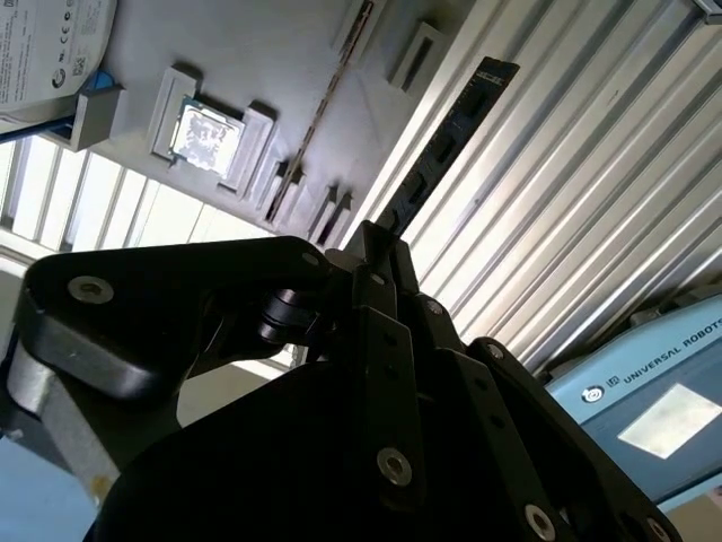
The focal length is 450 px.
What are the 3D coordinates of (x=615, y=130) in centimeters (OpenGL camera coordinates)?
(16.2, 8.9, -28.0)

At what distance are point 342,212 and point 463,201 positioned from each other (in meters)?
0.086

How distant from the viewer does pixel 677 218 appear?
1.019 feet

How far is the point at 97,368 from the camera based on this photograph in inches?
2.61

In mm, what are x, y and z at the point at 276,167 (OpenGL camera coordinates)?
(-52, 64, -281)

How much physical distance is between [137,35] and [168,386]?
24.9 centimetres

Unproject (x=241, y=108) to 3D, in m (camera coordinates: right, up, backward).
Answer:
(-0.070, 0.096, -0.265)

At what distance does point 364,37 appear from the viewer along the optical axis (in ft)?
0.795

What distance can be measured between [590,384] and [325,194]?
0.243 meters

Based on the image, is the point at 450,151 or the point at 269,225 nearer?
the point at 450,151

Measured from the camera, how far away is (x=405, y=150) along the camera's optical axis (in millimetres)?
285

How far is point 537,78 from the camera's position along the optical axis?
0.869 ft

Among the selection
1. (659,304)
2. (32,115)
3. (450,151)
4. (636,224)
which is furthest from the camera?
(659,304)

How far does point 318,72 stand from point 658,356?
307mm

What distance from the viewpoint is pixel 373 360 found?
0.081 m

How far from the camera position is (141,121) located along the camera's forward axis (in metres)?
0.268

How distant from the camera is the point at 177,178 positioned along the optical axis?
11.21 inches

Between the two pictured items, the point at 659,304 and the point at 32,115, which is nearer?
the point at 32,115

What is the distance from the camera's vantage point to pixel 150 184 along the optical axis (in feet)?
0.967

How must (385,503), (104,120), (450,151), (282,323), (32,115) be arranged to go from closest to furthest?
(385,503), (282,323), (450,151), (32,115), (104,120)

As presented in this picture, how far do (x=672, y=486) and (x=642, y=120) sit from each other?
342 mm

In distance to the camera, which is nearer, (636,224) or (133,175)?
(133,175)

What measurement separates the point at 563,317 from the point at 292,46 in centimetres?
27.7
